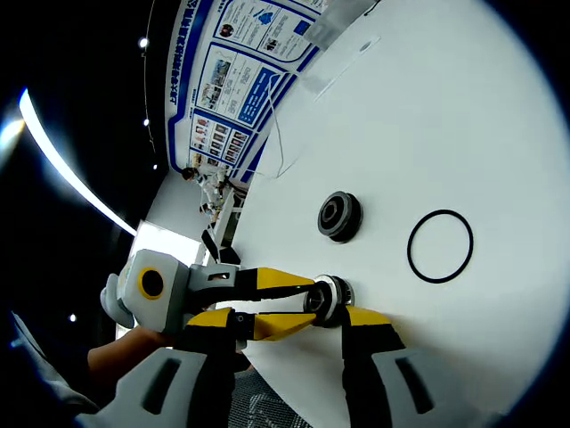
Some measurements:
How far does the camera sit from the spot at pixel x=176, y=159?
approximately 142.6in
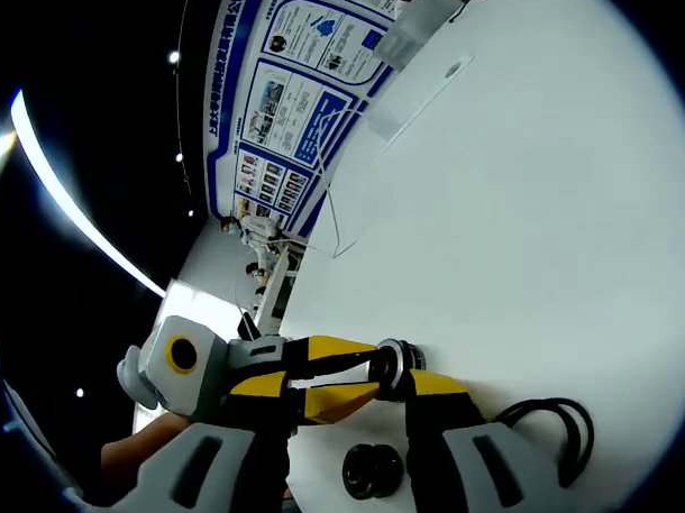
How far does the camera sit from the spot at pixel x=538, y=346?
approximately 2.7in
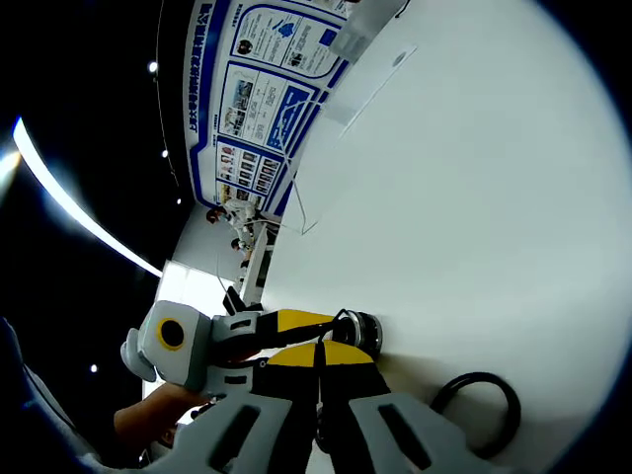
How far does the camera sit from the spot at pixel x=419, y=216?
approximately 5.2in
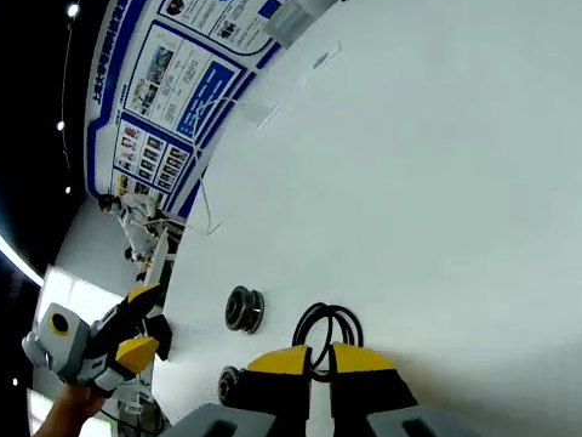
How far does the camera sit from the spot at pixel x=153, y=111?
approximately 93.7in
